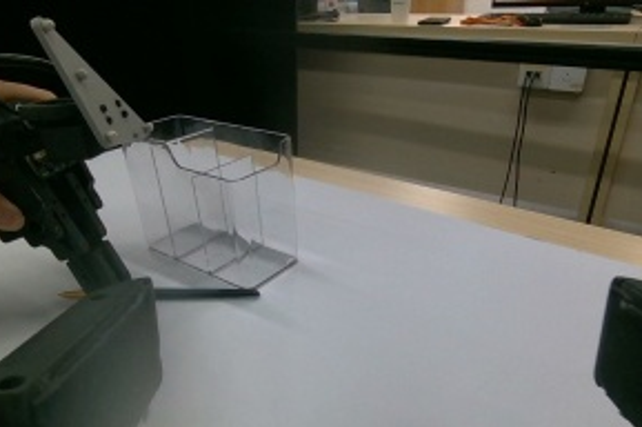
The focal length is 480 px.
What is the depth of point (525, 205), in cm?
149.9
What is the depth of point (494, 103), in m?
1.402
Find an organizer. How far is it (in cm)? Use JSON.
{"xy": [223, 194], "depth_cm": 31.4}
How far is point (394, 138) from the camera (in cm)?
161.5
